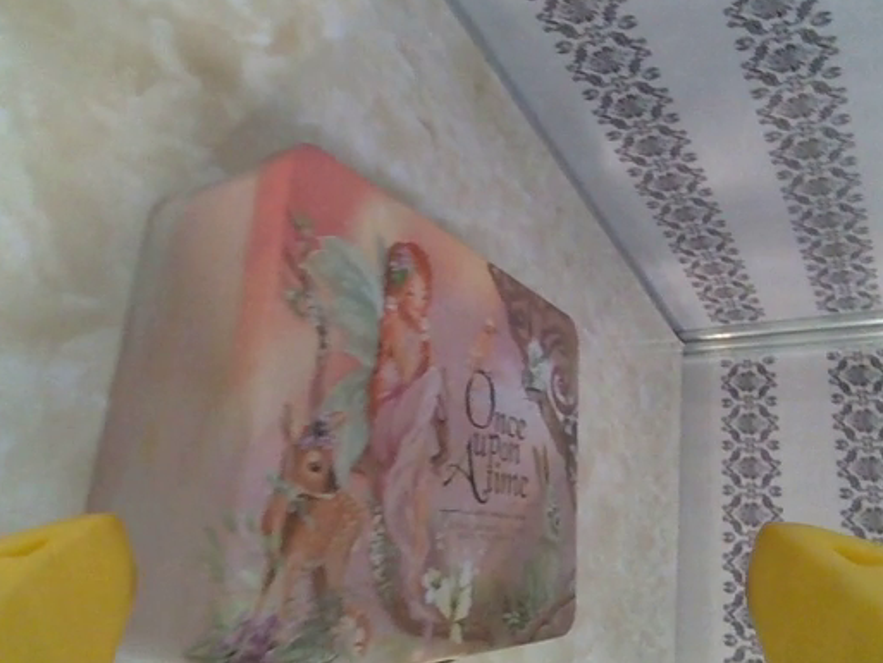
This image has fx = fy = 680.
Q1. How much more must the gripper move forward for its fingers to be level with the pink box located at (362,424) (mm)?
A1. 132

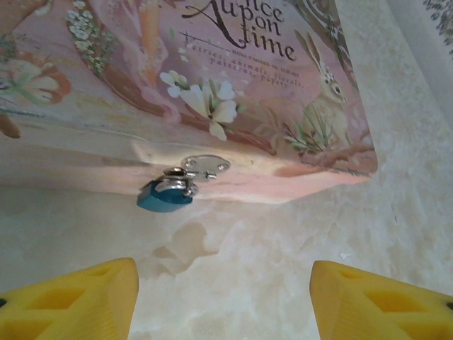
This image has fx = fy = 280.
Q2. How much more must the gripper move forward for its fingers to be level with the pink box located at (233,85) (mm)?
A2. 68

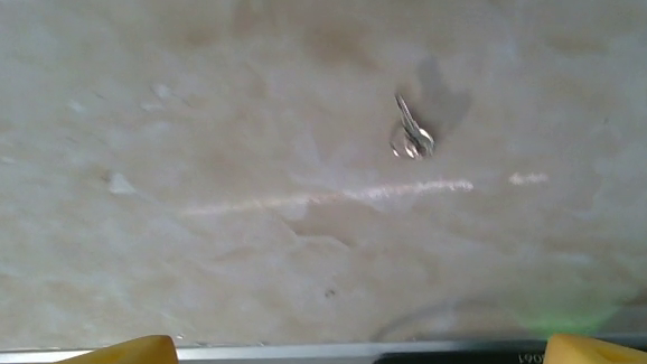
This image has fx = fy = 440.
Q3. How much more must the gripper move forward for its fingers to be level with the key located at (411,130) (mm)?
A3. 115

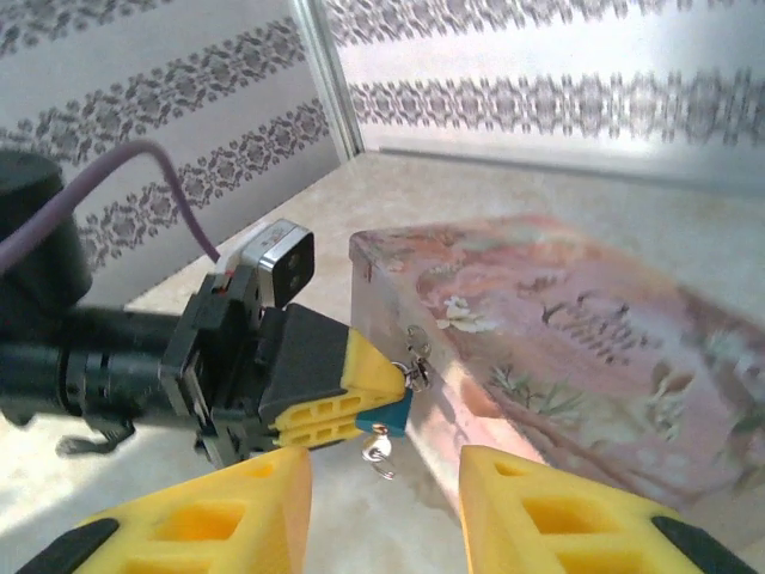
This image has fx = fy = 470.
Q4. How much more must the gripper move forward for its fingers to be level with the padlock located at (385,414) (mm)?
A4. 111

